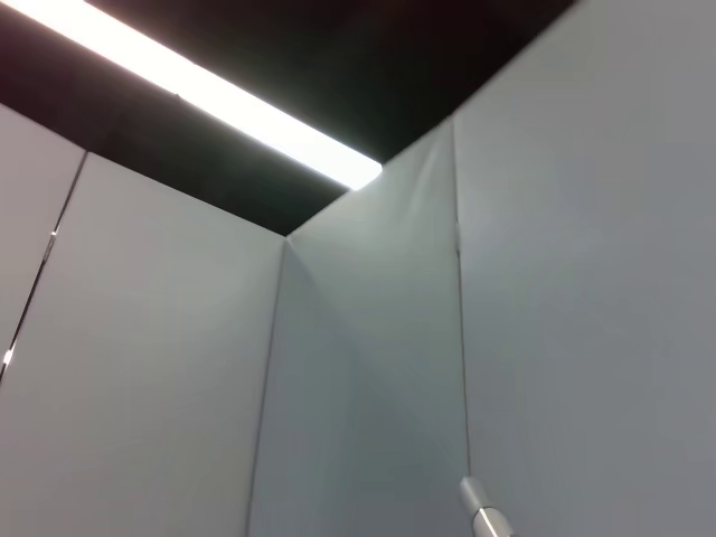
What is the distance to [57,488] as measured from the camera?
2.718 ft

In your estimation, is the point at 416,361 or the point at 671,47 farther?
the point at 416,361

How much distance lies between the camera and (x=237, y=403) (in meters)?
1.025

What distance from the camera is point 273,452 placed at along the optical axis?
3.205ft

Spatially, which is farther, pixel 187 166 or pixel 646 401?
pixel 187 166

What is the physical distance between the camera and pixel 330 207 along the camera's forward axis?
1117 mm

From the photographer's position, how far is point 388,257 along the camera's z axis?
0.912 metres

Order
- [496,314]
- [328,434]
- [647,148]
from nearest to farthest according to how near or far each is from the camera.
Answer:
[647,148] → [496,314] → [328,434]

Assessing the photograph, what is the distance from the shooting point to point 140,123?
324.2 cm

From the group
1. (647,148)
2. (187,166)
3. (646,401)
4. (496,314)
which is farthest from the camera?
(187,166)

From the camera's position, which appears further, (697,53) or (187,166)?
(187,166)

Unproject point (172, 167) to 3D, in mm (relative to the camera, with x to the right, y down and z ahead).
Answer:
(-991, -531, 3497)

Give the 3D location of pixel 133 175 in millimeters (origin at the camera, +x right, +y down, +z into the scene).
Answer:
(-365, -150, 1072)

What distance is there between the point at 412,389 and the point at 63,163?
62.1 cm

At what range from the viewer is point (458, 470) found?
673 millimetres

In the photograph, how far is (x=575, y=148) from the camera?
67.2cm

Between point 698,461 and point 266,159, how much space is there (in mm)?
3107

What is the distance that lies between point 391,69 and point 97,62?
1267mm

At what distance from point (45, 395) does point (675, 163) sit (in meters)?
0.764

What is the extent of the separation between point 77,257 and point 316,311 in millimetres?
345

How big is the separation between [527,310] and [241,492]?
534 mm

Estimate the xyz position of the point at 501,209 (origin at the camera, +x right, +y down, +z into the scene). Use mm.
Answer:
(148, -66, 739)

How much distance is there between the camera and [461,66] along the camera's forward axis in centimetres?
300.3
